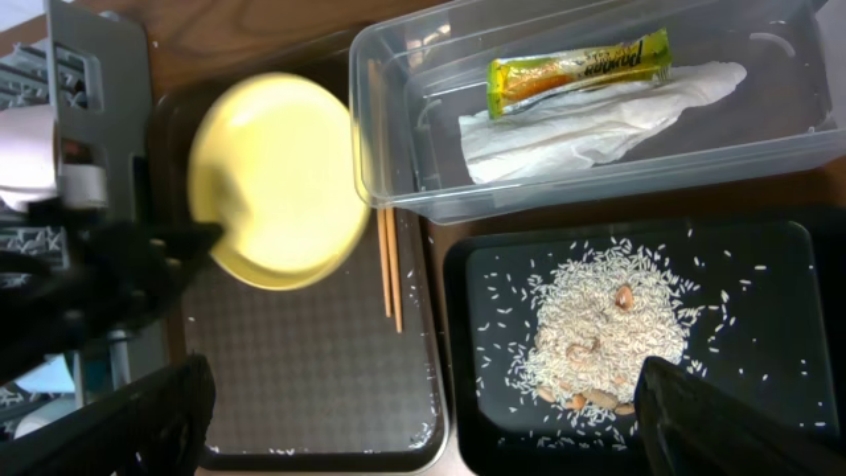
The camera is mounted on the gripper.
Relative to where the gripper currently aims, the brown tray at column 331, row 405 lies 8 centimetres to the left and 24 centimetres down.
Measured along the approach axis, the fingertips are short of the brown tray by 23 centimetres.
